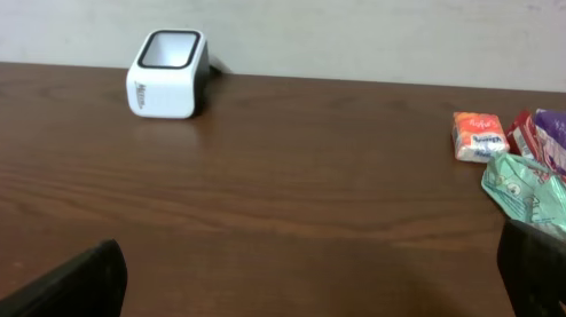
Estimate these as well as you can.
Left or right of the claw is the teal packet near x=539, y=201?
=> right
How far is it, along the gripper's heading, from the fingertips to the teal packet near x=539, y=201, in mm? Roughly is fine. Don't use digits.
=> one hundred ninety-three millimetres
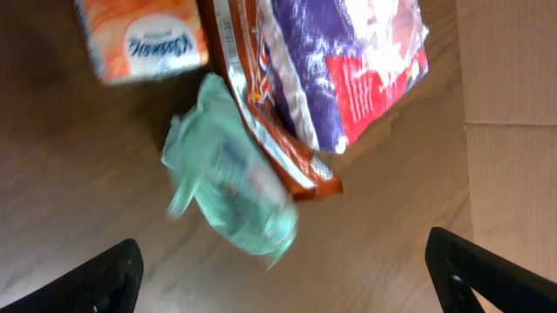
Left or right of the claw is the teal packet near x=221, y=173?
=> left
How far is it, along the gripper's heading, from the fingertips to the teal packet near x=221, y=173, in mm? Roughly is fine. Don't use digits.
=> fifty-eight millimetres
